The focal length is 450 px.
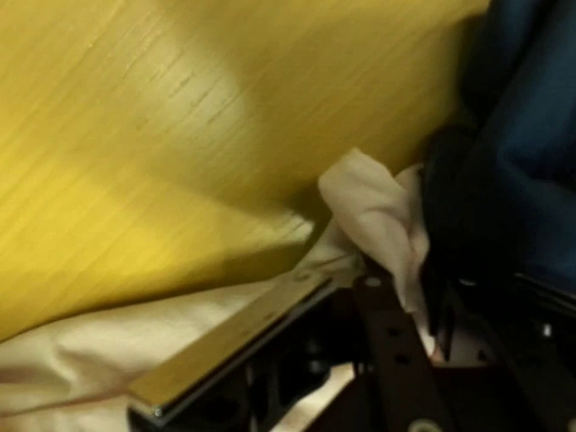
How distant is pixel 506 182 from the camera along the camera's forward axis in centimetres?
13.3

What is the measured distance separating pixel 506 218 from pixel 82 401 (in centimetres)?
17.6

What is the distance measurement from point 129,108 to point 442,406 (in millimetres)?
136

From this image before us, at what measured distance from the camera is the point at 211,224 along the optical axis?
17.8 cm

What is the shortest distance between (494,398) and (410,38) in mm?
119

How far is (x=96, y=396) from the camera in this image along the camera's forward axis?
188 mm

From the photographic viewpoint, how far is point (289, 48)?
15.3cm

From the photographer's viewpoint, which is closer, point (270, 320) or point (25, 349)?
point (270, 320)

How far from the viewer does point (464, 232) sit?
142mm

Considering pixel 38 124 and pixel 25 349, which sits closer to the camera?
pixel 38 124

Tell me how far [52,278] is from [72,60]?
8.5cm

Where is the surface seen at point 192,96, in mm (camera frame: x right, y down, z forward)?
(-33, -41, 158)

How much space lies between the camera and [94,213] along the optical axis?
174 mm

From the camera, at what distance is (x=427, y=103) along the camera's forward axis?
0.531 ft

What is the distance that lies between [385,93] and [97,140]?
0.339 ft

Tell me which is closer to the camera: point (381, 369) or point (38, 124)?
point (381, 369)

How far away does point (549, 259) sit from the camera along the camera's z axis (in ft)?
0.434

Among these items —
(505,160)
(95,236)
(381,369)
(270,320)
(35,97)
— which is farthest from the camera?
(95,236)

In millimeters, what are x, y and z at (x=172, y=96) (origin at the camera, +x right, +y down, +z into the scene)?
(-39, -41, 158)

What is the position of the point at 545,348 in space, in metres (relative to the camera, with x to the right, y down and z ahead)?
(0.053, 0.027, 0.089)

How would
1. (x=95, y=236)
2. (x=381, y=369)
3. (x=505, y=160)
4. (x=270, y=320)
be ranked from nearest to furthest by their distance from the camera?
(x=381, y=369), (x=270, y=320), (x=505, y=160), (x=95, y=236)

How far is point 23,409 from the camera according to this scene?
0.621ft

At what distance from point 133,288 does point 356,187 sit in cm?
10.2
